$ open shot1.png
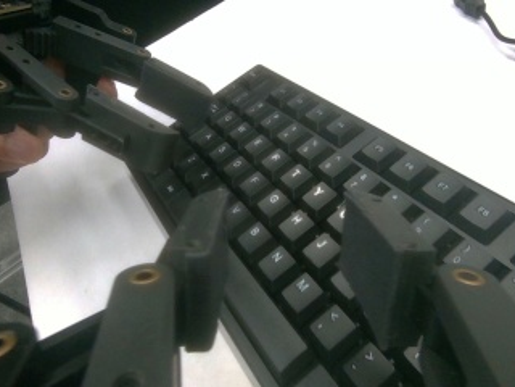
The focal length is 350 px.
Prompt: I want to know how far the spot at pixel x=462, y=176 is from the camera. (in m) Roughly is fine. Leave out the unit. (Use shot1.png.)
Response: 0.16

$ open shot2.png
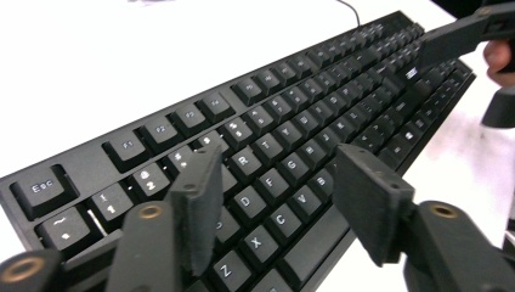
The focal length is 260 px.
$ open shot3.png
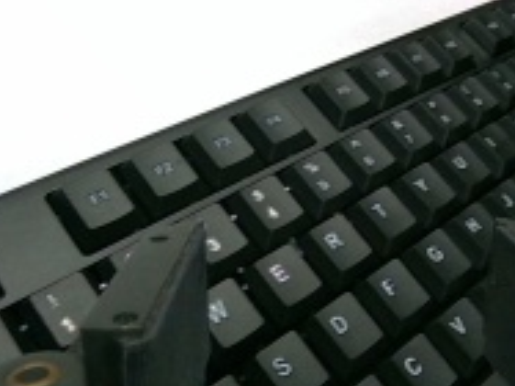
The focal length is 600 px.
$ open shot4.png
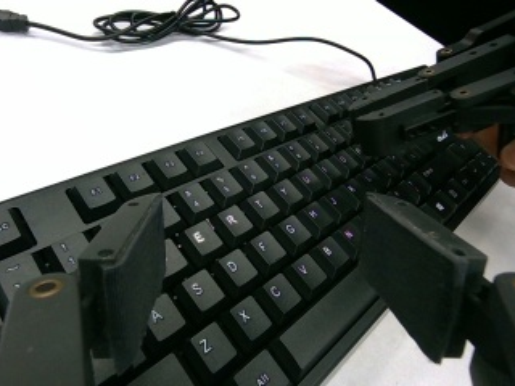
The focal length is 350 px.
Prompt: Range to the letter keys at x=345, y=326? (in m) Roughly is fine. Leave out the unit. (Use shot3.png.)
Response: 0.14

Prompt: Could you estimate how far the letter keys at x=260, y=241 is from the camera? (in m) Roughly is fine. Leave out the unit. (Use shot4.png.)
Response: 0.16

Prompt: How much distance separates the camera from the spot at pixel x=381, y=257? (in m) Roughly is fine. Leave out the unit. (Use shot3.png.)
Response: 0.16

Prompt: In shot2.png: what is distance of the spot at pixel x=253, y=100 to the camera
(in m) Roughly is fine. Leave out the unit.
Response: 0.18

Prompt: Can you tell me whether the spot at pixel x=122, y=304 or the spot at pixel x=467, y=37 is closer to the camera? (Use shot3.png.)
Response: spot at pixel x=122, y=304

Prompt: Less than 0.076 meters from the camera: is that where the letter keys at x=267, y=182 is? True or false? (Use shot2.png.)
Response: false

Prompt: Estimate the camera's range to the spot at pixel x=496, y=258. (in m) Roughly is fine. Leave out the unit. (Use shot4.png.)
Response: 0.25

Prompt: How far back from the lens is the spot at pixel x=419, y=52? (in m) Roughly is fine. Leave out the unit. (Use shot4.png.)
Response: 0.46

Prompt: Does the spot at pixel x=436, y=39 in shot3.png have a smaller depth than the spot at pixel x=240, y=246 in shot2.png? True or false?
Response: false

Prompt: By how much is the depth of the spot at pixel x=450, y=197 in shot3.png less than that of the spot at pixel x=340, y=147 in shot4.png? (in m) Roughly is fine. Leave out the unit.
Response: 0.06

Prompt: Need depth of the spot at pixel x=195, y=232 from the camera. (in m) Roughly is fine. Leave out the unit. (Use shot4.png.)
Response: 0.15

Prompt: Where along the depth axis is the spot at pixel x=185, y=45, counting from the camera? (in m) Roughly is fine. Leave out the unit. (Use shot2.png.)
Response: 0.22

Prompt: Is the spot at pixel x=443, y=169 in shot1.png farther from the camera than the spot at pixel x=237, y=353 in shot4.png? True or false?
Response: true

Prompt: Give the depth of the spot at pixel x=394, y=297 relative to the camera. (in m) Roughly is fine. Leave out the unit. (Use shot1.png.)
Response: 0.07

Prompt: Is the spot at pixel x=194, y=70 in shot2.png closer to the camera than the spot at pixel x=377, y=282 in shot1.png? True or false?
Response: false

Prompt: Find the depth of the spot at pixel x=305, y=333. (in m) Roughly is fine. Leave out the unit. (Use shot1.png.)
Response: 0.14

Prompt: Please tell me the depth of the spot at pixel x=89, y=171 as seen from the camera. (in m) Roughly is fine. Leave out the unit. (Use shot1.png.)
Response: 0.28

